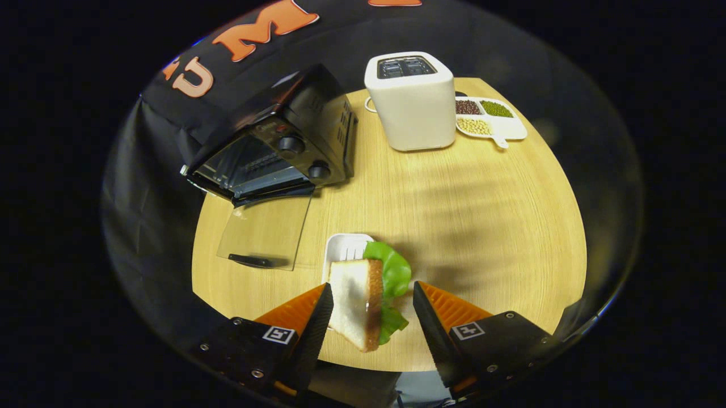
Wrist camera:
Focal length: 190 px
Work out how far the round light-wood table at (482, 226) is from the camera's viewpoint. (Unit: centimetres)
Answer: about 22.4 centimetres
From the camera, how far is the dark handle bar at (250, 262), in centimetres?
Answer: about 30.5 centimetres
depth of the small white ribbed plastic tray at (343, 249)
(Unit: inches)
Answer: about 10.4 inches
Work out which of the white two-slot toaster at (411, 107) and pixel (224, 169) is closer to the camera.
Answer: the white two-slot toaster at (411, 107)
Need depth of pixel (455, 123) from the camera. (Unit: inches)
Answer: about 9.5 inches
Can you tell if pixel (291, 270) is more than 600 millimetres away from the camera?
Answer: no
